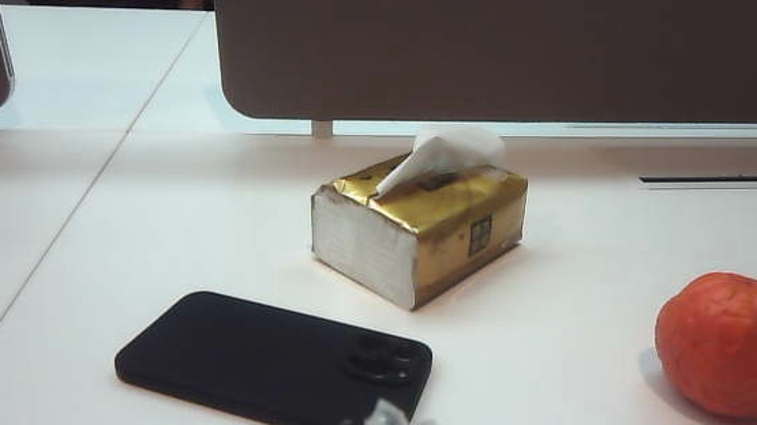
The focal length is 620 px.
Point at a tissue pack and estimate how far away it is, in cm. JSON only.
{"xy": [407, 241], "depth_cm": 38.6}
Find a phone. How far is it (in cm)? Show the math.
Location: (292, 371)
Endpoints: (139, 334), (417, 400)
Size in pixels = sqrt((417 - 139)^2 + (400 - 334)^2) = 286 px
Actual size: about 16.4 cm
Depth = focal length * actual size / size in pixels = 620 * 16.4 / 286 = 35.6 cm
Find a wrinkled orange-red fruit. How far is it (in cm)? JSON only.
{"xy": [731, 345], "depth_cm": 30.8}
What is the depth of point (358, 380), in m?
0.33
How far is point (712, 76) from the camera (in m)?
0.73
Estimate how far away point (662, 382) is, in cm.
36.2
